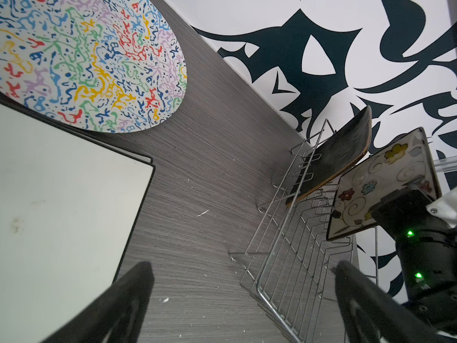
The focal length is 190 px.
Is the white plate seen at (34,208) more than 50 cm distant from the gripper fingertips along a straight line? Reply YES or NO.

NO

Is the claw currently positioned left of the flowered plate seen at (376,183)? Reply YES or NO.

YES

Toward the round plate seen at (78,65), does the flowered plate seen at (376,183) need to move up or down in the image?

Up

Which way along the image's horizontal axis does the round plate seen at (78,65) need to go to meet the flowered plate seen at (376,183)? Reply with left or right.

Right

